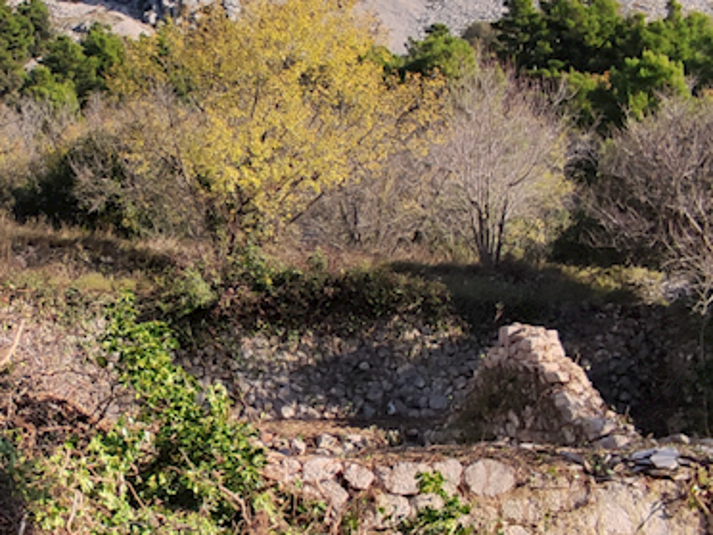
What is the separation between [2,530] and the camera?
11.4ft

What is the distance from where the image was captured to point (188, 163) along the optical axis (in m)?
18.0

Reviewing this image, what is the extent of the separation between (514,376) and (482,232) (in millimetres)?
10145

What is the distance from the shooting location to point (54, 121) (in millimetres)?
22112

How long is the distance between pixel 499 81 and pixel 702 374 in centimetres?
1341

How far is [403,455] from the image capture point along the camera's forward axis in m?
5.59

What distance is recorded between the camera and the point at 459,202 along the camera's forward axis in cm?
2151

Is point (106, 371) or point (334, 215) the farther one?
point (334, 215)

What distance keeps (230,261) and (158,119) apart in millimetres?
3636

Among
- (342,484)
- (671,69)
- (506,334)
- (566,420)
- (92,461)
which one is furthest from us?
(671,69)

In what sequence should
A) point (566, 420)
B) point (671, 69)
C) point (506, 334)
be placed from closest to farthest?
point (566, 420) < point (506, 334) < point (671, 69)

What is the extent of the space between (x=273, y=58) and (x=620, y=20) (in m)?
15.7

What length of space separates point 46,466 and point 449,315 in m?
14.0

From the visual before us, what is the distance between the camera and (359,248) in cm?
2003

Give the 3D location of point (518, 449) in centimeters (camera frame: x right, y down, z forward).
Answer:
(87, 107, 603)

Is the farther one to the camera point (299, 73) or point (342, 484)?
point (299, 73)

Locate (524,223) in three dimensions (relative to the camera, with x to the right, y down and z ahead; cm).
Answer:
(314, -88, 2124)

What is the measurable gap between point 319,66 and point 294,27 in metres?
0.87

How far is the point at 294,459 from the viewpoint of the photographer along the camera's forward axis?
200 inches

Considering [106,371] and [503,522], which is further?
[503,522]

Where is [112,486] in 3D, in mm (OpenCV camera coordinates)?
(-1007, 904, 3851)

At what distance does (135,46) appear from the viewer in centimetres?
2084

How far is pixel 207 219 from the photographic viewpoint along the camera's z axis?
18540 millimetres
